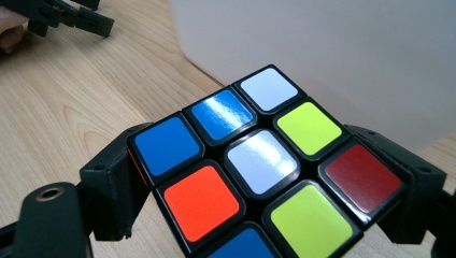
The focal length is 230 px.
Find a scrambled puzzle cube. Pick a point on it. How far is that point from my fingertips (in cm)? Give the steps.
Where the fingertips would meet: at (246, 142), depth ~ 11.2 cm
Scrambled puzzle cube: at (258, 166), depth ~ 6.9 cm
Forward = object depth - fingertip depth = 6.9 - 11.2 = -4.3 cm
Right of the fingertips ~ 0.0 cm
Down from the fingertips ~ 0.4 cm
Straight-line distance = sqrt(forward**2 + right**2 + down**2) = sqrt((-4.3)**2 + 0.0**2 + 0.4**2) = 4.3 cm
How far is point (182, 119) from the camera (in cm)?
7.8
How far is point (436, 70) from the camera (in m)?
0.09
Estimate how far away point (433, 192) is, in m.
0.06
